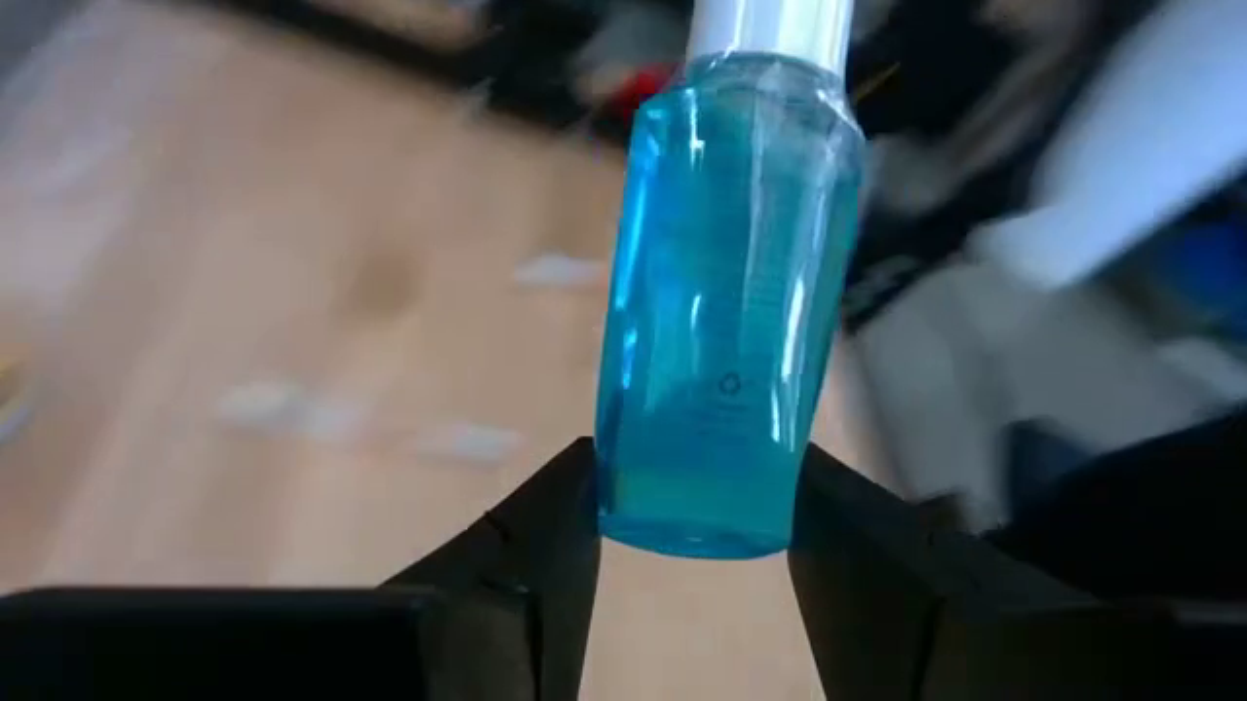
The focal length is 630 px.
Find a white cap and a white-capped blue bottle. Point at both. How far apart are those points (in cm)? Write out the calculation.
White cap: pixel (793, 28), depth ≈ 8.6 cm
White-capped blue bottle: pixel (737, 222), depth ≈ 8.2 cm
Offset across the image ≈ 2.9 cm
Depth offset = 8.6 − 8.2 = 0.4 cm
Straight-line distance = √(offset across the image² + depth offset²) = √(2.9² + 0.4²) = 2.9 cm
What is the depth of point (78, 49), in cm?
47.5
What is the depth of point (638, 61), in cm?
75.8
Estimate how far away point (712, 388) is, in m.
0.084
